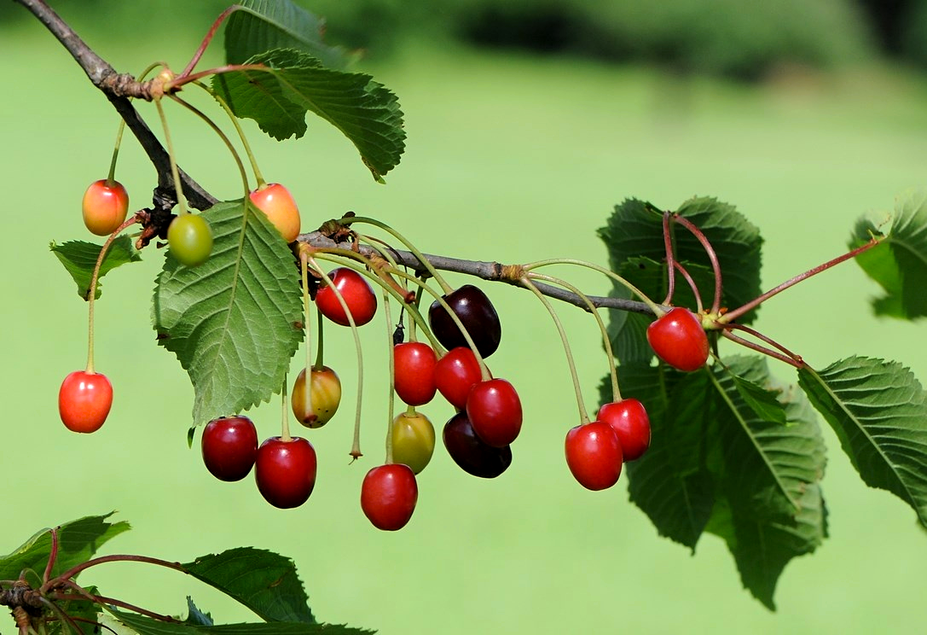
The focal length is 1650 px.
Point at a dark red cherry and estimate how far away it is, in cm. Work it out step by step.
Location: (470, 318)
Edges: (431, 304), (501, 336)
Apparent size = √((501 − 431)² + (336 − 304)²) = 77 px
Physical size ≈ 1.6 cm
Distance from the camera = focal length × physical size ÷ apparent size = 1650 × 1.6 ÷ 77 = 34.3 cm
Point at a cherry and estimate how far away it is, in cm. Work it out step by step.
Location: (286, 471)
Edges: (285, 509), (286, 441)
Apparent size = √((286 − 285)² + (509 − 441)²) = 68 px
Physical size ≈ 1.3 cm
Distance from the camera = focal length × physical size ÷ apparent size = 1650 × 1.3 ÷ 68 = 31.5 cm
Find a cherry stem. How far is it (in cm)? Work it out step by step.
Location: (359, 357)
Edges: (315, 260), (362, 455)
Apparent size = √((362 − 315)² + (455 − 260)²) = 201 px
Physical size ≈ 4.1 cm
Distance from the camera = focal length × physical size ÷ apparent size = 1650 × 4.1 ÷ 201 = 33.7 cm
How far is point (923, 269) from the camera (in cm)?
42.3
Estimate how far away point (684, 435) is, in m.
0.453
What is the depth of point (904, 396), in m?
0.382
